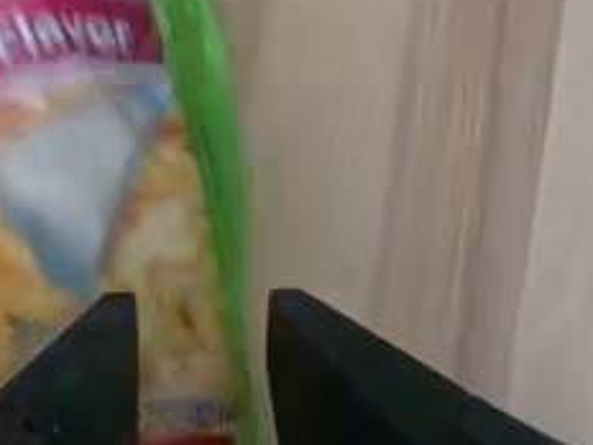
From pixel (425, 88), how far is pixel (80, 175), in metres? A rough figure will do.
~0.06 metres
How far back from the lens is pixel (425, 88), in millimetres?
~141 millimetres
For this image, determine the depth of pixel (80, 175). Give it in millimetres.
~117 millimetres
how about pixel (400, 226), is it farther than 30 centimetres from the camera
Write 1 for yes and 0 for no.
0
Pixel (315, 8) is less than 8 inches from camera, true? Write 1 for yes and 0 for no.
1
